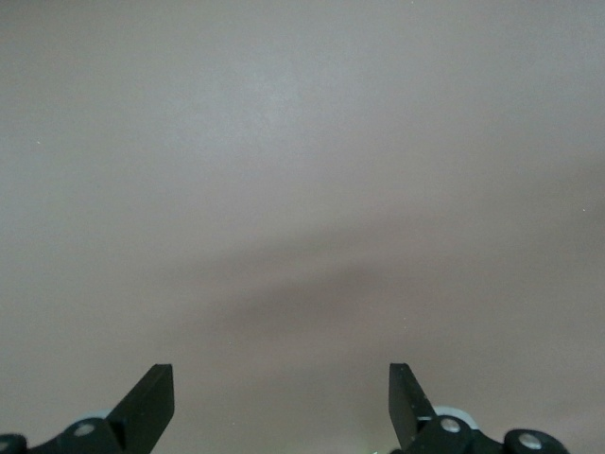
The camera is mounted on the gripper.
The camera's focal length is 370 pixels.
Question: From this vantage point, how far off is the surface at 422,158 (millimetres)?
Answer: 562 millimetres.

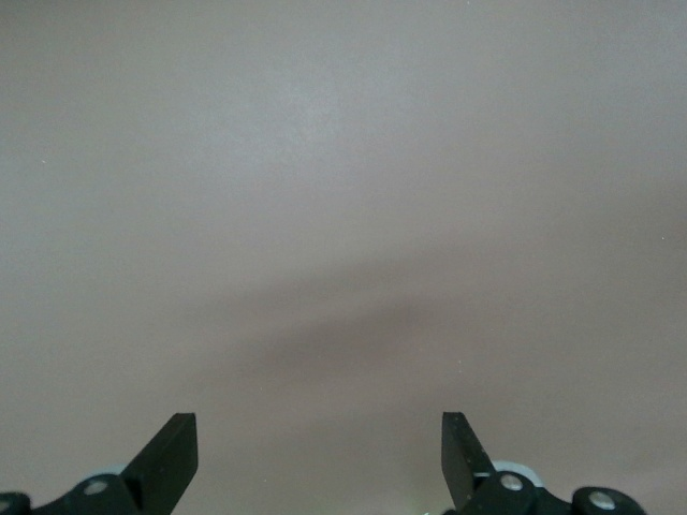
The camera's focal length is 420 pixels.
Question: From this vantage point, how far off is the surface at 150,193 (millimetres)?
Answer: 538 millimetres.

